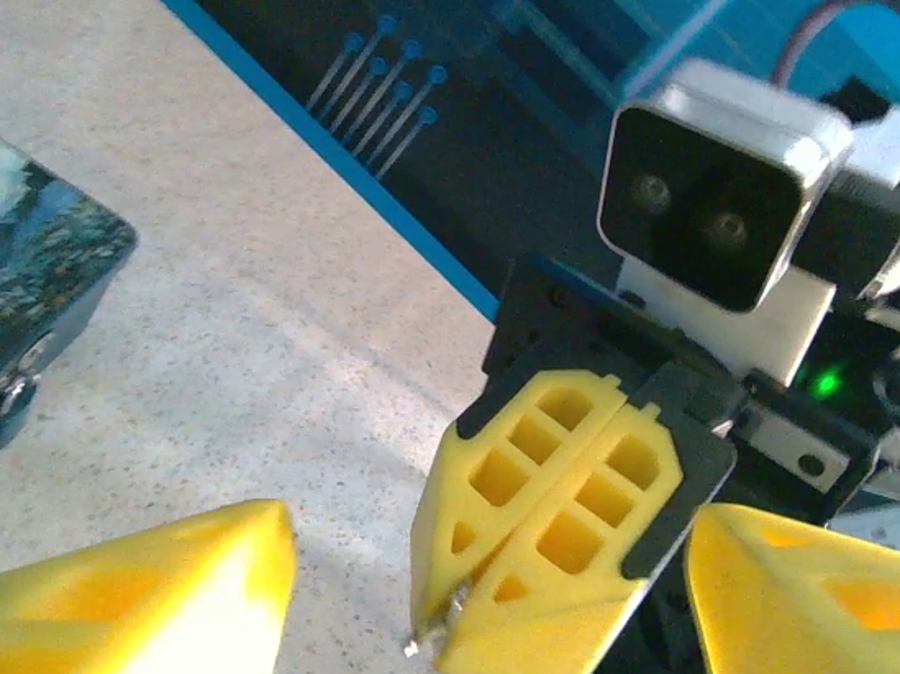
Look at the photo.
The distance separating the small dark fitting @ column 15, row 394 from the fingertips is 275 mm.
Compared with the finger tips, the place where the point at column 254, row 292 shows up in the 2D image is higher.
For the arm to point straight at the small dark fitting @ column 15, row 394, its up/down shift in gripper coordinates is 89 mm down.
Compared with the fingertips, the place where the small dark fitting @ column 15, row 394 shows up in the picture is higher.
